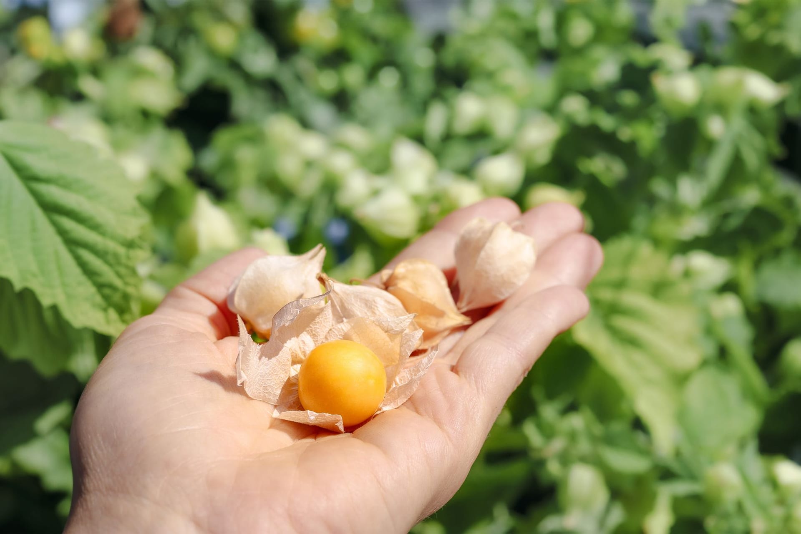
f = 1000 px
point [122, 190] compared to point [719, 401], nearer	point [122, 190]
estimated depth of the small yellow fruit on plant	21cm
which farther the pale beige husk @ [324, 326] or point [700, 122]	point [700, 122]
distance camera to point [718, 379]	29cm
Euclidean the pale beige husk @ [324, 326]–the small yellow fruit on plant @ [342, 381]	2cm
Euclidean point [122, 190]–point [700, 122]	17cm
